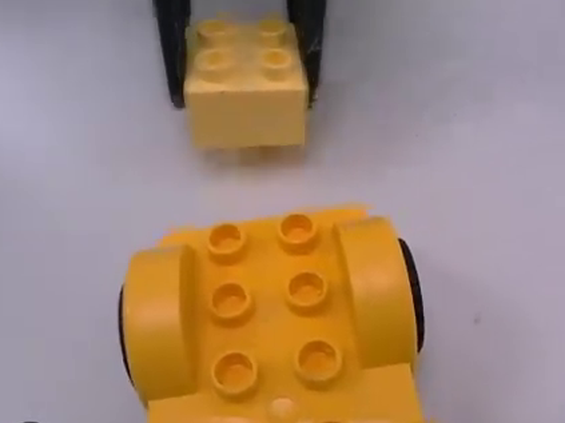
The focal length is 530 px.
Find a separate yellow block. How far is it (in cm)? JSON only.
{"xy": [246, 84], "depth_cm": 13.9}
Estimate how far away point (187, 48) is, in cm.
14.7
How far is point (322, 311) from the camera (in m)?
0.11
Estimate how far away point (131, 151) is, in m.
0.17
